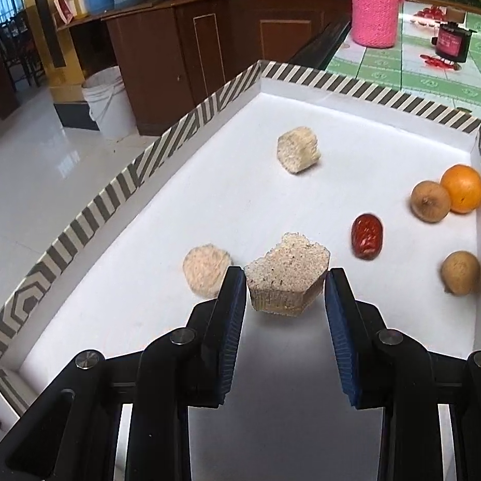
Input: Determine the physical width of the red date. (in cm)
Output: 1.9 cm.
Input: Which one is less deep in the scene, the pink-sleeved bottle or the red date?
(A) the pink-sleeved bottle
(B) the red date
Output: B
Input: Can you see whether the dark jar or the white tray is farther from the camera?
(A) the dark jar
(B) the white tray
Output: A
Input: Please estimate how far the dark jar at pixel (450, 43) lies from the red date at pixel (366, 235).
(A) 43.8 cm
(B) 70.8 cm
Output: A
